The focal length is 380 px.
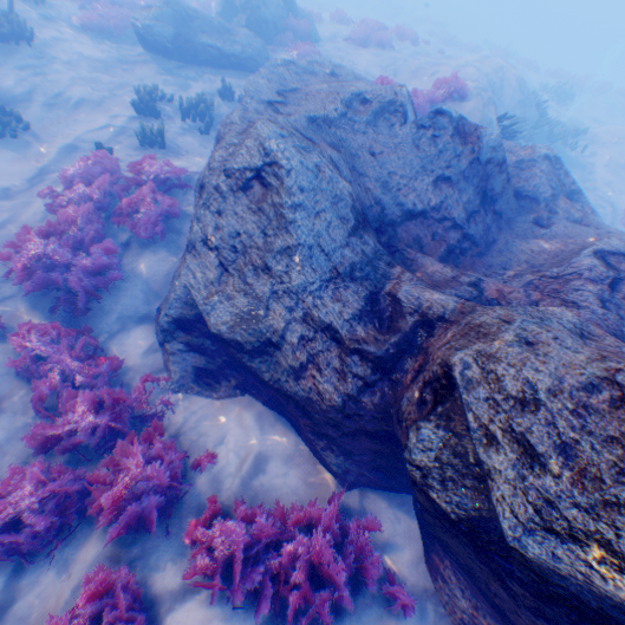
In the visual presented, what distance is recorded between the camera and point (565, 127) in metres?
21.3

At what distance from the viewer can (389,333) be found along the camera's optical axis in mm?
5092

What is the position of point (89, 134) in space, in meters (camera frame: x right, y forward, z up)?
(-6.40, 10.83, 5.16)

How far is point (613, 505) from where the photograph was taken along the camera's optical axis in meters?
2.41

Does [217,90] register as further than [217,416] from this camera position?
Yes

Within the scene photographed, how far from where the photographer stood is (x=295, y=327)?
528 centimetres

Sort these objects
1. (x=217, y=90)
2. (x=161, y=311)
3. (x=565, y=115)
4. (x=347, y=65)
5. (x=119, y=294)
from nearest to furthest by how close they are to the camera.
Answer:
(x=161, y=311) → (x=119, y=294) → (x=217, y=90) → (x=347, y=65) → (x=565, y=115)

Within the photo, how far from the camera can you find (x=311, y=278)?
5.38 meters

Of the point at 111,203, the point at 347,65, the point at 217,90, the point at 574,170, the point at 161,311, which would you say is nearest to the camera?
the point at 161,311

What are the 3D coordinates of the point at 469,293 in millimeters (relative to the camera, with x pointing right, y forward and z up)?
(2392, 5640, 299)

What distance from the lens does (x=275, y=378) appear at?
5.58 metres

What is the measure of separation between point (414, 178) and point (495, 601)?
20.9ft

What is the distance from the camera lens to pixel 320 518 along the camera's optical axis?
479cm

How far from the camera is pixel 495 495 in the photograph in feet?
9.21

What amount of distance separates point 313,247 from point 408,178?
2979 mm

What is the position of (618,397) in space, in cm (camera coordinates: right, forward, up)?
(225, 273, -62)

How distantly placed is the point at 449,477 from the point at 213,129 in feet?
41.1

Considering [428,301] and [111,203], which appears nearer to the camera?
[428,301]

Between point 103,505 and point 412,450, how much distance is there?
12.6 ft

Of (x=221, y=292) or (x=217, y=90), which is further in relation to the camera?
(x=217, y=90)

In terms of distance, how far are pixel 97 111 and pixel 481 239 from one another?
11.6m

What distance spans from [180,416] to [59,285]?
11.4 feet

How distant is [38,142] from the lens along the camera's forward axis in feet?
34.1
